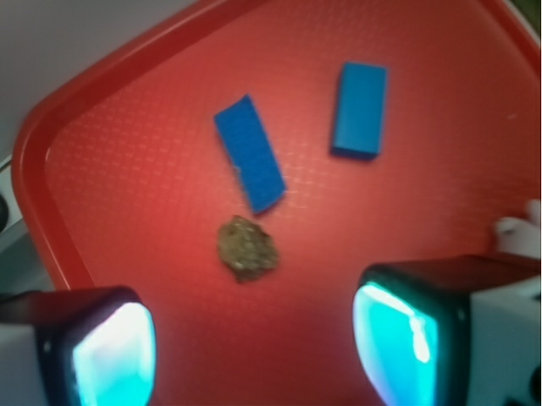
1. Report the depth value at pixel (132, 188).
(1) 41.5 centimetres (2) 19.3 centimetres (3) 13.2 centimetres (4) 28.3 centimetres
(2) 19.3 centimetres
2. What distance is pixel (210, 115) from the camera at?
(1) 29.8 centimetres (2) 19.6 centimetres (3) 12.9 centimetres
(2) 19.6 centimetres
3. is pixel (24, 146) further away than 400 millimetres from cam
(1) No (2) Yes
(1) No
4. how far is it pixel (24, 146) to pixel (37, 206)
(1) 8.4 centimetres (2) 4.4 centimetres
(2) 4.4 centimetres
